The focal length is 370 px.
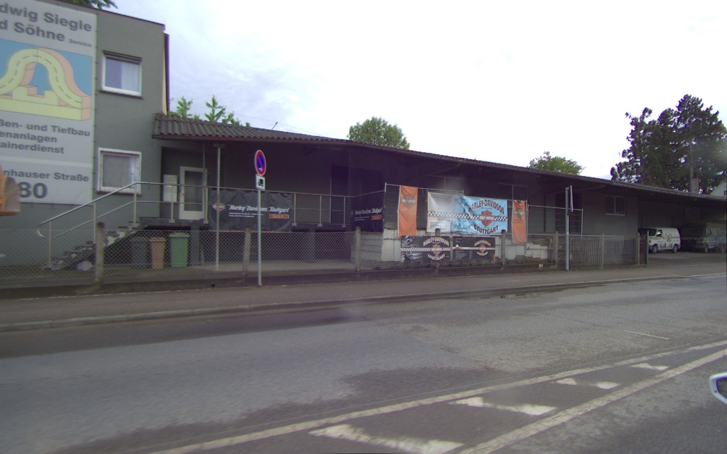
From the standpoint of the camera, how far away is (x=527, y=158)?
6123 centimetres

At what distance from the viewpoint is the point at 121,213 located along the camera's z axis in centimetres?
1253

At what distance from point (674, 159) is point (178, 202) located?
70.1 m

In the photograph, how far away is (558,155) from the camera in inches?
2451

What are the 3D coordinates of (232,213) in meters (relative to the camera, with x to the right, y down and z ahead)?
(-4.53, -0.53, 12.61)

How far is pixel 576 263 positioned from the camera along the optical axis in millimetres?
15898

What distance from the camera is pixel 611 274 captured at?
13784mm

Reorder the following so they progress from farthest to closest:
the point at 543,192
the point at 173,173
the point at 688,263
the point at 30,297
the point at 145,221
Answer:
the point at 543,192 > the point at 688,263 > the point at 173,173 > the point at 145,221 > the point at 30,297

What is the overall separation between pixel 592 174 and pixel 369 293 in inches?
635

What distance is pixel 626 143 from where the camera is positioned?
60.8 meters

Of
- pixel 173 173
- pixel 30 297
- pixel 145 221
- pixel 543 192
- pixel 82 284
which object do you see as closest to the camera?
pixel 30 297

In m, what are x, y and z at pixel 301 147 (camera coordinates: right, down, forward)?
(-2.66, -3.25, 15.35)

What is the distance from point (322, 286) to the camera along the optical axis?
9.33m

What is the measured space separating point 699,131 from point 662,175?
26.7 feet

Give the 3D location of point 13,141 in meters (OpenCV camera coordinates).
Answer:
(-10.63, -2.55, 11.21)

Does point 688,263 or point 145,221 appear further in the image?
point 688,263

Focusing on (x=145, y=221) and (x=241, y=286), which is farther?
(x=145, y=221)

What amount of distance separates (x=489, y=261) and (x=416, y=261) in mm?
2672

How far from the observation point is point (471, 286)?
10158mm

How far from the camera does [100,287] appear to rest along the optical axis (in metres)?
7.95

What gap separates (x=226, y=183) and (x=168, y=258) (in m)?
3.70

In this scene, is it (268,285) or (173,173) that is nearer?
(268,285)

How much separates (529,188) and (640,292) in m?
13.1
